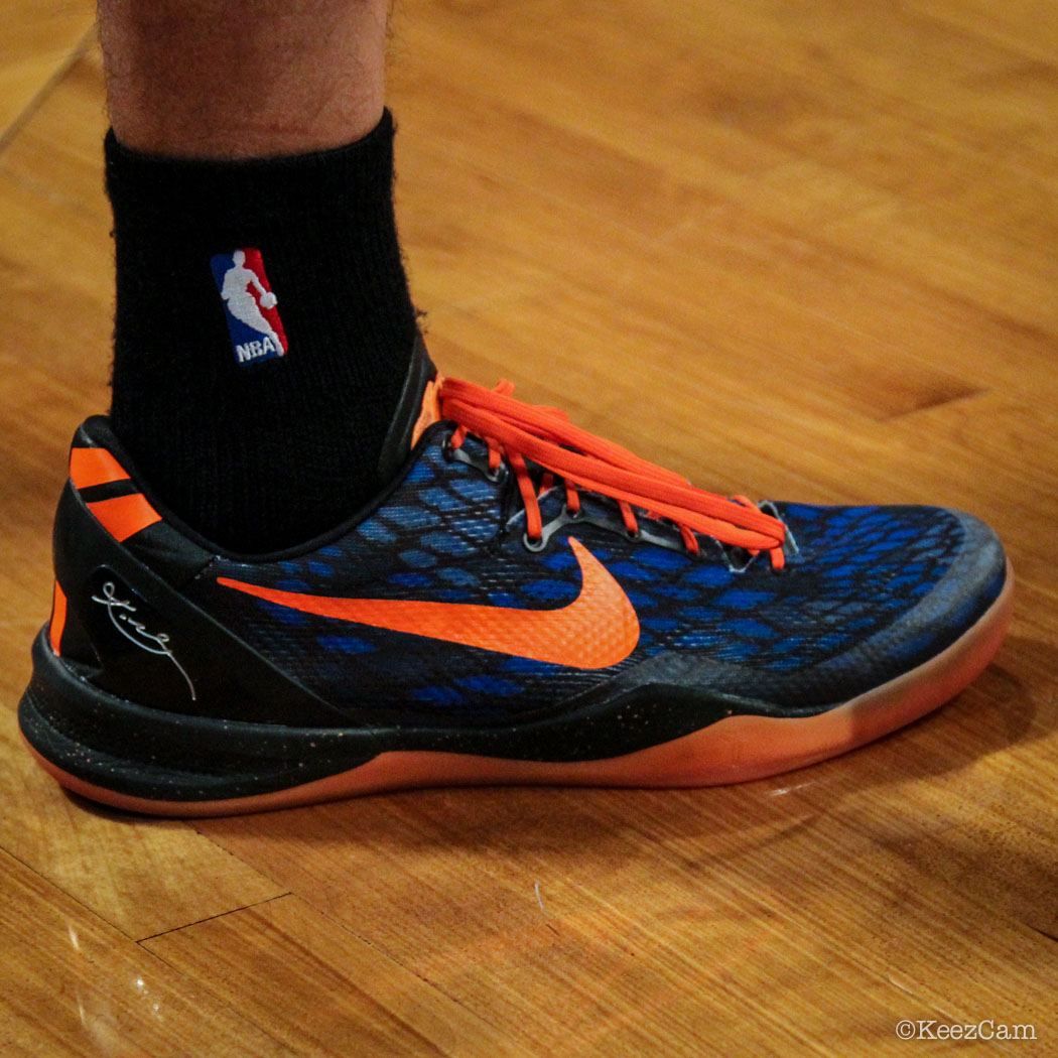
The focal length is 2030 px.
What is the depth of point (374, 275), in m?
0.62
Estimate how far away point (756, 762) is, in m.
0.66
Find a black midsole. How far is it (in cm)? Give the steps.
Pixel: (315, 753)
Edges: (29, 742), (770, 710)
Apparent size = √((770 − 29)² + (742 − 710)²) = 742 px
Actual size ≈ 23.7 cm
Depth = focal length × actual size / apparent size = 2030 × 23.7 / 742 = 64.8 cm
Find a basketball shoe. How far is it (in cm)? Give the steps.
Pixel: (493, 627)
Edges: (34, 649), (1004, 605)
Apparent size = √((1004 − 34)² + (649 − 605)²) = 971 px
Actual size ≈ 31.1 cm
Depth = focal length × actual size / apparent size = 2030 × 31.1 / 971 = 65.0 cm
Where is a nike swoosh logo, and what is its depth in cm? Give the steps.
Pixel: (500, 627)
Edges: (217, 582), (636, 627)
Apparent size = √((636 − 217)² + (627 − 582)²) = 421 px
Actual size ≈ 13.4 cm
Depth = focal length × actual size / apparent size = 2030 × 13.4 / 421 = 64.6 cm
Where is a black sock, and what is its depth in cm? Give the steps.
Pixel: (232, 368)
Edges: (257, 162), (260, 549)
Apparent size = √((260 − 257)² + (549 − 162)²) = 387 px
Actual size ≈ 11.7 cm
Depth = focal length × actual size / apparent size = 2030 × 11.7 / 387 = 61.4 cm
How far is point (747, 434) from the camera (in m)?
0.84
